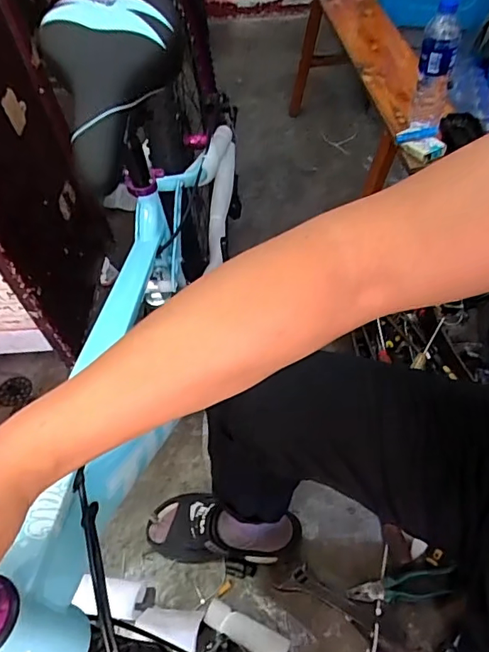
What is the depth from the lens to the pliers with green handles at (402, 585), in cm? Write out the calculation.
Edges: (348, 590), (457, 584)
Real size across the line of sight ≈ 18.8 cm
Apparent size = √((457 - 348)² + (590 - 584)²) = 109 px
Focal length ≈ 490 px
Depth = focal length × real size / apparent size = 490 × 18.8 / 109 = 84.5 cm
